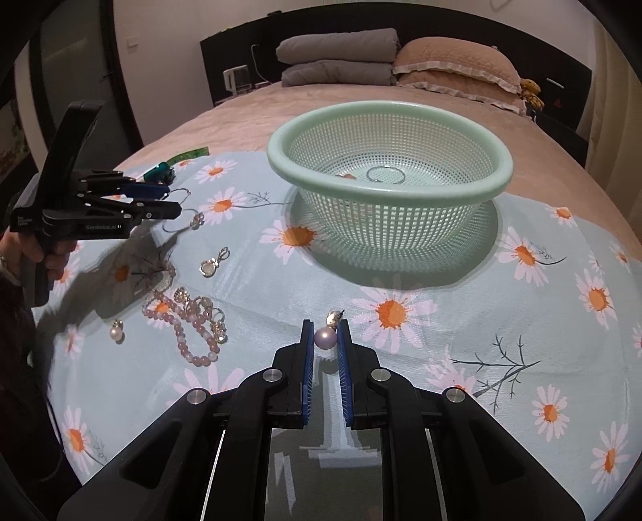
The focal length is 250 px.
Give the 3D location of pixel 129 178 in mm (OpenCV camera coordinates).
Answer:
(-209, -96, 196)

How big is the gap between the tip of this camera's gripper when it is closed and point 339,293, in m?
0.044

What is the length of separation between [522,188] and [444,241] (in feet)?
0.674

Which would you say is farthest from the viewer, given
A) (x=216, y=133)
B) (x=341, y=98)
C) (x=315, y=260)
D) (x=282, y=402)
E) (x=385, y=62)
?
(x=385, y=62)

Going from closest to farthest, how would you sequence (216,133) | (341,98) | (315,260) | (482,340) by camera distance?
(482,340)
(315,260)
(216,133)
(341,98)

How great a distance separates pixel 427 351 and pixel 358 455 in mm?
74

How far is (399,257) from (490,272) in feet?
0.246

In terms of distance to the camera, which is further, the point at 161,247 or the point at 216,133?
the point at 216,133

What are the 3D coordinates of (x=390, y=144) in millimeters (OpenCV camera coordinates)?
(85, -149, 266)

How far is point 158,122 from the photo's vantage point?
1.342 meters

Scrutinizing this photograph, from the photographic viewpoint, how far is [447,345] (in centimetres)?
13.5

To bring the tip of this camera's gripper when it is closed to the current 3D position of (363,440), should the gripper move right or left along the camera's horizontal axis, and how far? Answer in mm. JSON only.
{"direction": "right", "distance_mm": 21}

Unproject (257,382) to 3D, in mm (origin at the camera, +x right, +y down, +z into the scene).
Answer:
(-21, 37, 72)

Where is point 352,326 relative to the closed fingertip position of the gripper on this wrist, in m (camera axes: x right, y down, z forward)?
(0.019, 0.001, 0.024)

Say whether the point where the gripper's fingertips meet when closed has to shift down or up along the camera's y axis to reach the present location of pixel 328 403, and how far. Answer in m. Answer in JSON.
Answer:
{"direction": "down", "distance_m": 0.039}

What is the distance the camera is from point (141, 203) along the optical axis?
0.173m

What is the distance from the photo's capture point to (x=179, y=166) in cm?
36.6

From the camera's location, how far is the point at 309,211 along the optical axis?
9.29 inches

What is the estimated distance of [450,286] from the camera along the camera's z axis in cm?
15.7

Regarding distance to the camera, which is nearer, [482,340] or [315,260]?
[482,340]

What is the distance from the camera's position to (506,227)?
175mm

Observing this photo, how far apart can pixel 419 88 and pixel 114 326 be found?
1365 millimetres

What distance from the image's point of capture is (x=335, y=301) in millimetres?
165

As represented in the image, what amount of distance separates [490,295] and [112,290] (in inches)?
13.15

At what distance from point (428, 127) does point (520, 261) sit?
17.7 cm

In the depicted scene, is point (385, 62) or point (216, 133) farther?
point (385, 62)

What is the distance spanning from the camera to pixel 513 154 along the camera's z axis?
323 mm
